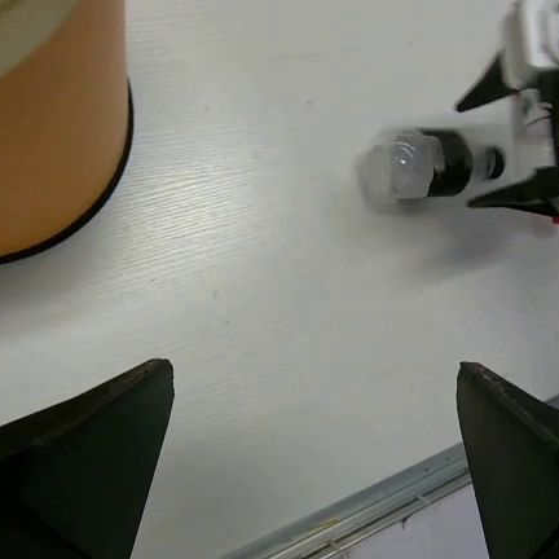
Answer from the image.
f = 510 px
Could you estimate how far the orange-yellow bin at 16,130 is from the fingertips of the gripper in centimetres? roughly 15.1cm
